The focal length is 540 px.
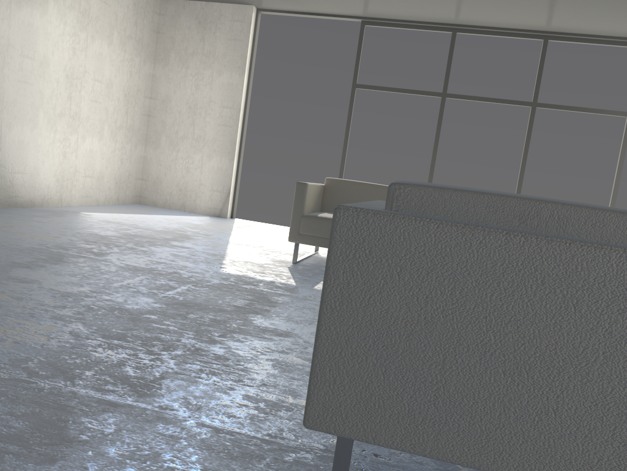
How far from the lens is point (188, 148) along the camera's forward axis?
21.7 ft

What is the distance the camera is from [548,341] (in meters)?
0.94

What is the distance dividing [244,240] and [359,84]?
8.43ft

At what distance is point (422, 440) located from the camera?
1000mm

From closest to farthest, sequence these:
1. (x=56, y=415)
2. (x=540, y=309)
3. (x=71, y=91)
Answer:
(x=540, y=309)
(x=56, y=415)
(x=71, y=91)

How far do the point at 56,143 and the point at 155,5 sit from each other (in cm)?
232

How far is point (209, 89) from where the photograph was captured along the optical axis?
6.49m

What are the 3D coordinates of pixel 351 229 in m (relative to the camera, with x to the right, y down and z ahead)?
(0.07, -0.01, 1.00)

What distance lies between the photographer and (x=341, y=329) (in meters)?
1.02

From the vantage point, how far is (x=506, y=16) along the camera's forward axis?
215 inches

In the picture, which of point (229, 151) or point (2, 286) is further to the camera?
point (229, 151)

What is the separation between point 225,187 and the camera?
654cm

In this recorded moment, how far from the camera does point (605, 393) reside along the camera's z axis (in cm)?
93

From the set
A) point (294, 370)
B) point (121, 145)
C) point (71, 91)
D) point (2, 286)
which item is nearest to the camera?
point (294, 370)

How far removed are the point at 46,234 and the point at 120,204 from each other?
2802 mm

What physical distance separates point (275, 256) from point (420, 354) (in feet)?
10.6

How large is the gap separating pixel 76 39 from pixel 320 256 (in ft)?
10.5

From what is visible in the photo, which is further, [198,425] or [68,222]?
[68,222]

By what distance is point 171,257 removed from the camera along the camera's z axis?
3.51 meters

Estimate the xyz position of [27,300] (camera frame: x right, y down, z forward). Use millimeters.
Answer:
(-1132, 256, 2152)

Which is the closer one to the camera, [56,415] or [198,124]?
[56,415]

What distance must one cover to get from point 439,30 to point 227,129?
8.76 feet

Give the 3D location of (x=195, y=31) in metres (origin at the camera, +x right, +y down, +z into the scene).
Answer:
(-1.41, -2.43, 6.48)
